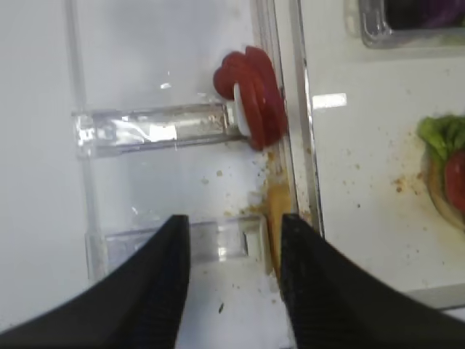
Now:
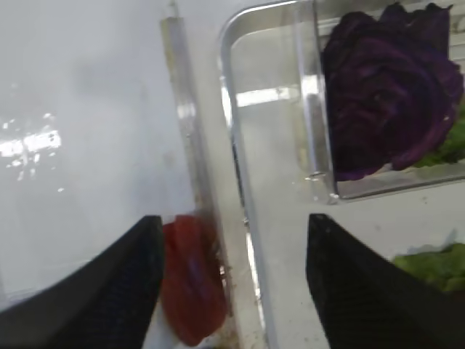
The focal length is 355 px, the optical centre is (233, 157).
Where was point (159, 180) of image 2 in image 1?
[226, 28]
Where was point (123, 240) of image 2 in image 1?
on the gripper
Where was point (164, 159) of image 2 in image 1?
[232, 10]
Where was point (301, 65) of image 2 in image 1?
out of view
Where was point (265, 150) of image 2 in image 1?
[319, 12]
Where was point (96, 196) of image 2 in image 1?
[170, 34]
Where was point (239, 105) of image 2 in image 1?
out of view
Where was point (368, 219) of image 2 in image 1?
[401, 82]
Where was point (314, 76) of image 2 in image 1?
out of view
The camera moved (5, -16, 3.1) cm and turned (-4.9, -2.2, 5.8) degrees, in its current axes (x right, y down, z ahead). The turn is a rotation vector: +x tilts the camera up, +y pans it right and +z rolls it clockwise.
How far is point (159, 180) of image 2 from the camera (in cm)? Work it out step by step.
In image 1: (226, 28)
Lens distortion: small
Without the rotation = (226, 28) rotated by (4.9, 2.2, -5.8) degrees = (225, -7)
Parallax in y = -7 − 180 = -187 px
Pixels from centre = -7 − 157 = -164 px
Depth = (focal length × move down − pixels from centre × move ahead) / parallax = (355 × (-16) − (-164) × 3.1) / (-187) = (-5680 − (-508.4)) / (-187) = -5171.6 / (-187) = 27.7 cm
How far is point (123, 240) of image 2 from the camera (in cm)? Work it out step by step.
In image 1: it moves with the camera, so can't triangulate
Estimated depth ≈ 9.7 cm
